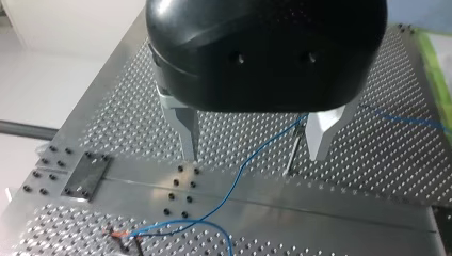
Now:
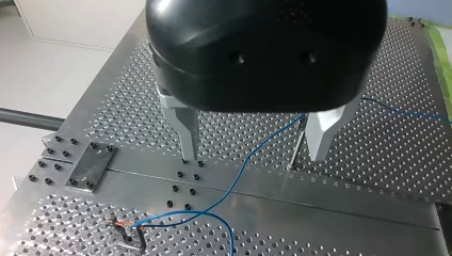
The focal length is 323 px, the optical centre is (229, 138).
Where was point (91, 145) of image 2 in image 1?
[85, 155]
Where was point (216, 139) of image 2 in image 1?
[212, 145]
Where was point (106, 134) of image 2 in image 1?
[100, 144]
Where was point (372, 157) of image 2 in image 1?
[367, 161]
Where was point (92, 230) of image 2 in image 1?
[88, 240]
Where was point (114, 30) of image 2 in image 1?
[108, 40]
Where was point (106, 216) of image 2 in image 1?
[102, 225]
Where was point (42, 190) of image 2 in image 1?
[36, 200]
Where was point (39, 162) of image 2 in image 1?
[34, 172]
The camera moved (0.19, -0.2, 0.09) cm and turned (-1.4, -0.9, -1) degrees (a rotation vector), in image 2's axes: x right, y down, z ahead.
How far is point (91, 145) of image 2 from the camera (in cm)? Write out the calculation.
Same point in image 1: (85, 155)
Lens distortion: small
With the camera's turn undone = (85, 155) rotated by (1.4, 0.9, 1) degrees = (91, 145)
Shift in x = 91 - 91 = 0 px, too small to triangulate
Depth by eye ≈ 59.9 cm
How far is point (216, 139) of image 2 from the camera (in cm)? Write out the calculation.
Same point in image 1: (212, 145)
Lens distortion: small
With the camera's turn undone = (212, 145) rotated by (1.4, 0.9, 1) degrees = (217, 137)
Shift in y = 137 - 139 = -2 px, too small to triangulate
Depth by eye ≈ 63.5 cm
